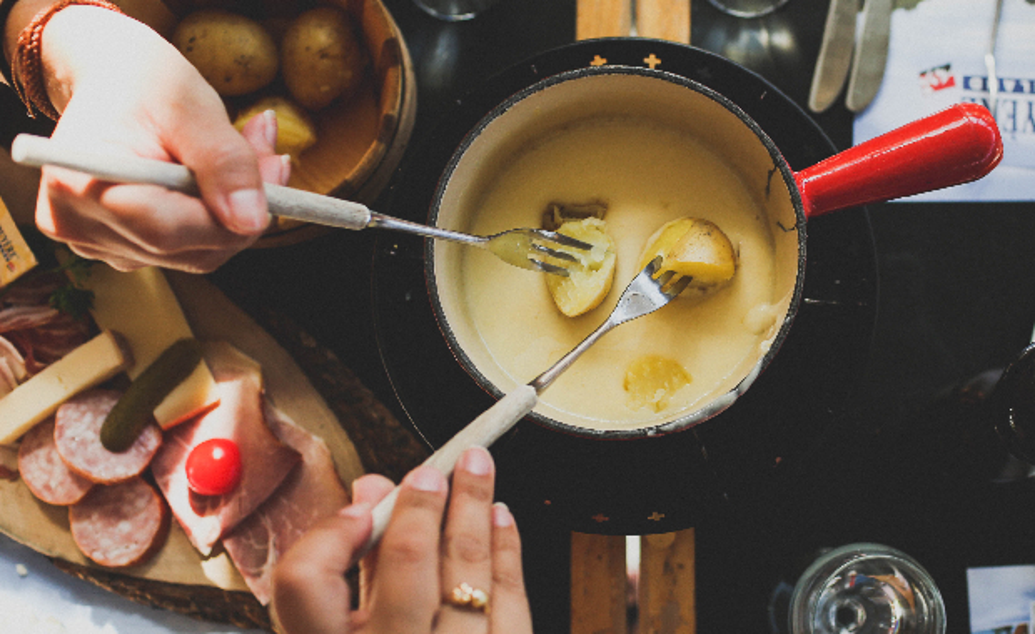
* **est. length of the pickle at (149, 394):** 85 mm
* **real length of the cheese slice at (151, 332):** 111 mm
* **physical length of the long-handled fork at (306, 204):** 223 mm
